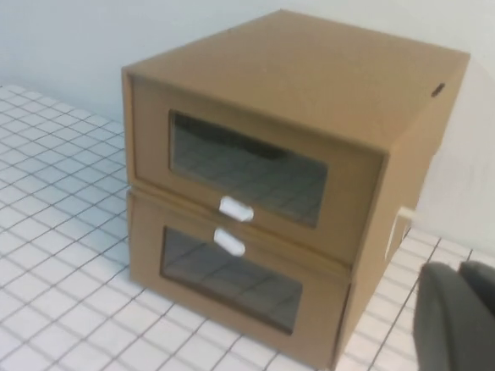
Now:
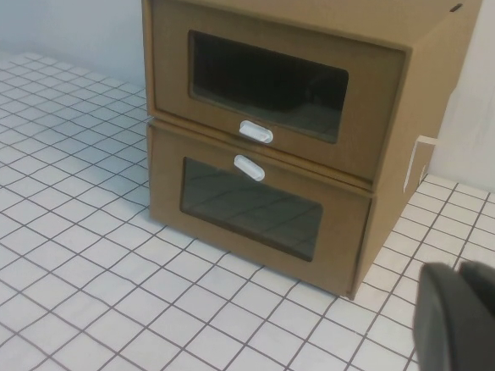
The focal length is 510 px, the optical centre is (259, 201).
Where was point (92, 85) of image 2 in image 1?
[76, 124]
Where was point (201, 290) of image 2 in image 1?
[179, 363]
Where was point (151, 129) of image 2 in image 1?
[131, 196]
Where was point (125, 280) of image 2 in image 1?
[101, 352]
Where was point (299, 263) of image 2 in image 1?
[279, 336]
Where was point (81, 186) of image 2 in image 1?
[61, 242]
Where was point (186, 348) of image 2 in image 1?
out of view
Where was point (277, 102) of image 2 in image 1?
[258, 182]
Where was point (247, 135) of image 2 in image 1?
[227, 212]
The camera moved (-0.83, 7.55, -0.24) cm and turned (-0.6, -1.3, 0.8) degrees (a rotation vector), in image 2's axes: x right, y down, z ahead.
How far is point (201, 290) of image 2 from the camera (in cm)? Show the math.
Match in image 1: (179, 363)
Lens distortion: small
Without the rotation = (179, 363) rotated by (0.6, 1.3, -0.8) degrees = (193, 358)
Parallax in y = 358 - 290 = 68 px
Pixels from centre = 358 - 201 = 157 px
Depth = (focal length * move down - pixels from centre * move ahead) / parallax = (510 * 7.55 - 157 * (-0.24)) / 68 = (3850.5 - (-37.68)) / 68 = 3888.18 / 68 = 57.2 cm
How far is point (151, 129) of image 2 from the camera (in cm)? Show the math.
Match in image 1: (131, 196)
Lens distortion: small
Without the rotation = (131, 196) rotated by (0.6, 1.3, -0.8) degrees = (143, 192)
Parallax in y = 192 - 129 = 63 px
Pixels from centre = 192 - 201 = -9 px
Depth = (focal length * move down - pixels from centre * move ahead) / parallax = (510 * 7.55 - (-9) * (-0.24)) / 63 = (3850.5 - 2.16) / 63 = 3848.34 / 63 = 61.1 cm
